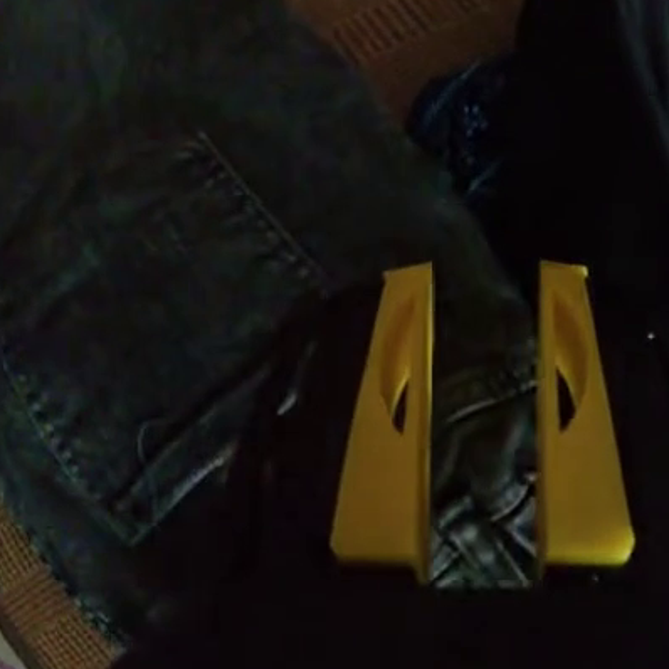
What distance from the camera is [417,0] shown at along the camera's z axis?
315 mm

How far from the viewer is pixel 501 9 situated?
1.001 feet

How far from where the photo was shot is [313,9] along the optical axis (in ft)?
1.07

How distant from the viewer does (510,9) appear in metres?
0.30
